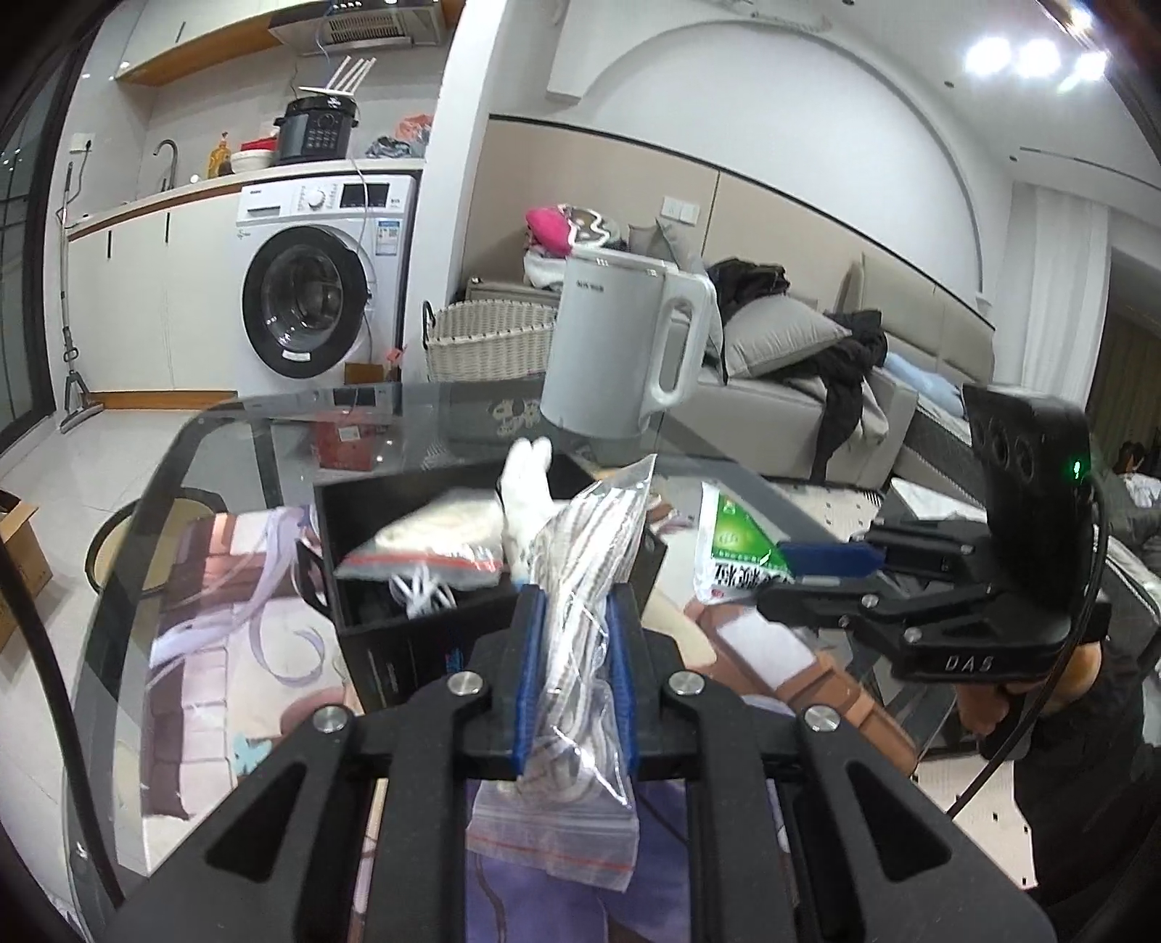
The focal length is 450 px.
the white electric kettle est. width: 18.2 centimetres.
sensor-to-white electric kettle distance: 47.0 centimetres.
